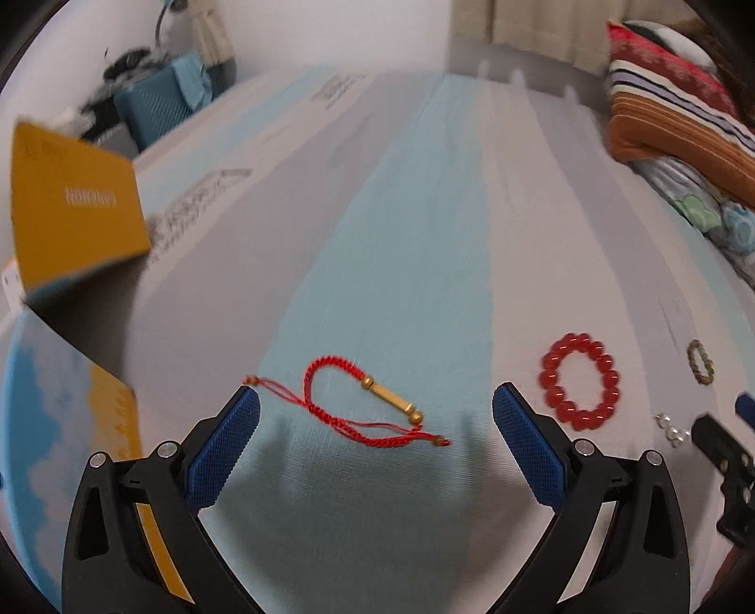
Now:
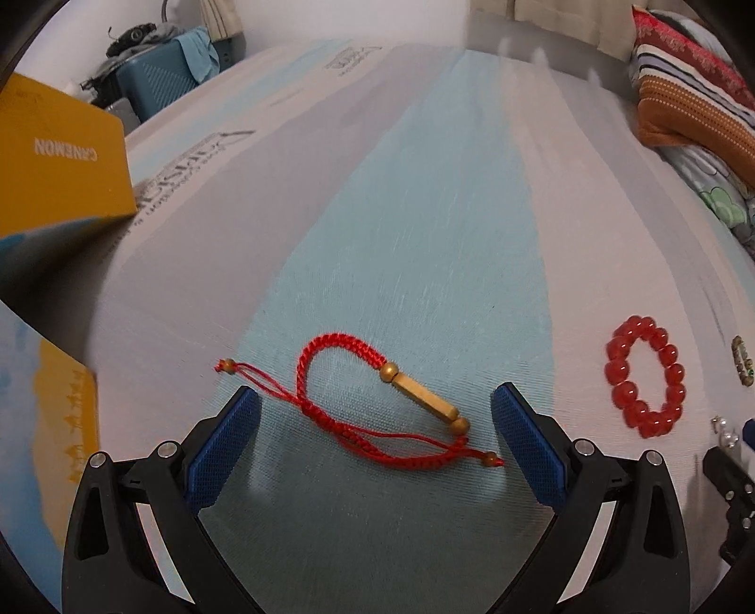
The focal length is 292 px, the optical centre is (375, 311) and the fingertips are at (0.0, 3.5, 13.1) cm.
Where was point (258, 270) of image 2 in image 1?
[268, 307]
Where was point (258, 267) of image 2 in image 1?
[269, 304]
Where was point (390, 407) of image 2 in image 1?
[369, 406]
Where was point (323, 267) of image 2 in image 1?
[319, 304]
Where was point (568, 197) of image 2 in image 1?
[525, 230]
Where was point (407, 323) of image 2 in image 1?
[382, 346]
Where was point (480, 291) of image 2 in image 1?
[438, 319]
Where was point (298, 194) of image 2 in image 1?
[296, 240]
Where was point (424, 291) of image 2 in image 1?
[396, 320]
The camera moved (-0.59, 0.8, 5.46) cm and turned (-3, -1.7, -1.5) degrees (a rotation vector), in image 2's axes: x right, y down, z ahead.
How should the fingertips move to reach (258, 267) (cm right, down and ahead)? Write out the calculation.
In image 1: (269, 304)
Lens distortion: small
Corrected for the turn = (269, 304) rotated by (3, 1.7, 1.5) degrees = (279, 286)
Shift in x = 279 − 258 = 21 px
Pixels from centre = 279 − 375 = -96 px
Depth = (focal length × move right − pixels from centre × move ahead) ÷ shift = (292 × (-0.59) − (-96) × 5.46) ÷ 21 = (-172.28 − (-524.16)) ÷ 21 = 351.88 ÷ 21 = 16.8 cm
Right of the camera ≈ -7.2 cm
Down from the camera ≈ -2.7 cm
From the fingertips = (right, down, depth) − fingertips = (-7.2, -2.7, 16.8) − (0.0, 3.5, 13.1) = (-7.2, -6.2, 3.7) cm
Is that point where the fingertips would close? no
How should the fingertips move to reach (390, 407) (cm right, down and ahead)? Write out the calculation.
In image 1: (369, 406)
Lens distortion: small
Corrected for the turn = (369, 406) rotated by (3, 1.7, 1.5) degrees = (375, 389)
Shift in y = 389 − 407 = -18 px
Pixels from centre = 389 − 311 = 78 px
Depth = (focal length × move down − pixels from centre × move ahead) ÷ shift = (292 × 0.8 − 78 × 5.46) ÷ (-18) = (233.6 − 425.88) ÷ (-18) = -192.28 ÷ (-18) = 10.7 cm
Right of the camera ≈ 0.6 cm
Down from the camera ≈ 3.7 cm
From the fingertips = (right, down, depth) − fingertips = (0.6, 3.7, 10.7) − (0.0, 3.5, 13.1) = (0.6, 0.2, -2.4) cm
Is that point where the fingertips would close? yes
